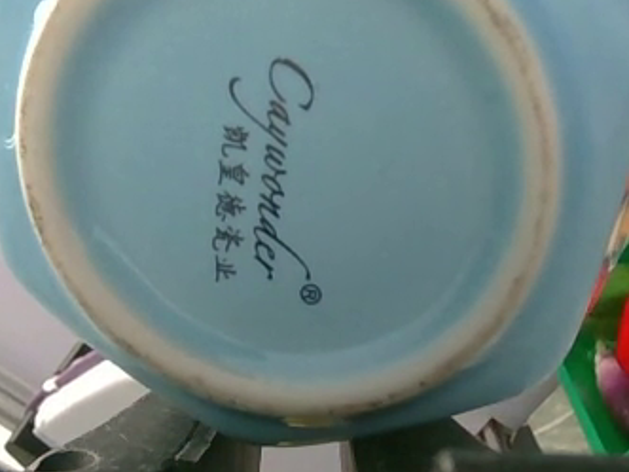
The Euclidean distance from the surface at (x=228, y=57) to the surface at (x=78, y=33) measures 0.6in.
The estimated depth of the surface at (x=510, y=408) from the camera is 33.9in.
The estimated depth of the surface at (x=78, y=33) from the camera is 3.0in.
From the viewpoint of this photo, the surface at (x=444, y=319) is 3.2in away.
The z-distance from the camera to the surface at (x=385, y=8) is 2.8in.
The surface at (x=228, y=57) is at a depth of 3.0in.
